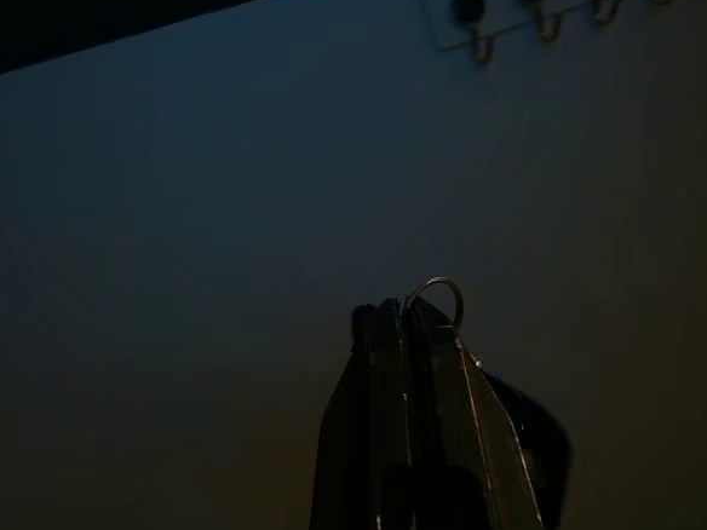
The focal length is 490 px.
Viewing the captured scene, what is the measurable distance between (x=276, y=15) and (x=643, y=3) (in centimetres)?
23.8

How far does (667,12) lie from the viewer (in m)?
0.32

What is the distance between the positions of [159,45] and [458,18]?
176 mm

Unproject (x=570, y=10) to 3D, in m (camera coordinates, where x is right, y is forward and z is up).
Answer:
(0.138, 0.304, 0.162)

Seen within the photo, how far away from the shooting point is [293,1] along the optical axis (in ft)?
0.91

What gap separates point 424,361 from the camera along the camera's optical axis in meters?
0.08

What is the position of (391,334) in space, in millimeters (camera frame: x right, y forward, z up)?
(7, 92, -13)

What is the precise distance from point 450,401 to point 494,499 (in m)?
0.01

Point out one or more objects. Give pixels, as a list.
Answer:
- small metal key ring [436, 300]

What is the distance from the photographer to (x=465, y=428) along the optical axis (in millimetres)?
72

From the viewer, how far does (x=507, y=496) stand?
6.5 cm

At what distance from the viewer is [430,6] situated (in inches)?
11.43

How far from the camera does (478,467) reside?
67 millimetres

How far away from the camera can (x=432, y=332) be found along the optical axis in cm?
8.9
